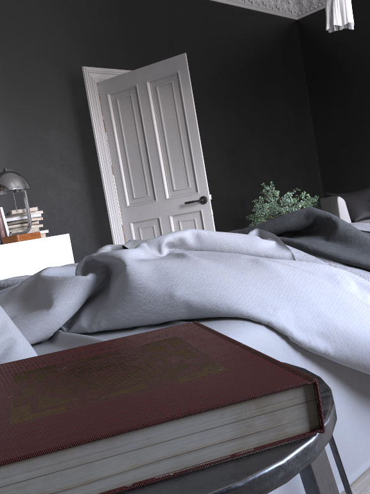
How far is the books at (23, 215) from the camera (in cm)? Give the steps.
Edges: (8, 217), (43, 213)
True size: about 30.5 cm
Size in pixels = sqrt((43 - 8)^2 + (217 - 213)^2) = 35 px
Focal length: about 570 px
Depth = focal length * true size / size in pixels = 570 * 30.5 / 35 = 496.7 cm
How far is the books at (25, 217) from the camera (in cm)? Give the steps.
Edges: (5, 219), (42, 215)
True size: about 31.7 cm
Size in pixels = sqrt((42 - 5)^2 + (219 - 215)^2) = 37 px
Depth = focal length * true size / size in pixels = 570 * 31.7 / 37 = 488.4 cm
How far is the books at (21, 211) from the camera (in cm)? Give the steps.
Edges: (6, 213), (38, 209)
True size: about 28.3 cm
Size in pixels = sqrt((38 - 6)^2 + (213 - 209)^2) = 32 px
Depth = focal length * true size / size in pixels = 570 * 28.3 / 32 = 504.1 cm
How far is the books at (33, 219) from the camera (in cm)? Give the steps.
Edges: (6, 219), (42, 217)
True size: about 31.5 cm
Size in pixels = sqrt((42 - 6)^2 + (219 - 217)^2) = 36 px
Depth = focal length * true size / size in pixels = 570 * 31.5 / 36 = 498.8 cm
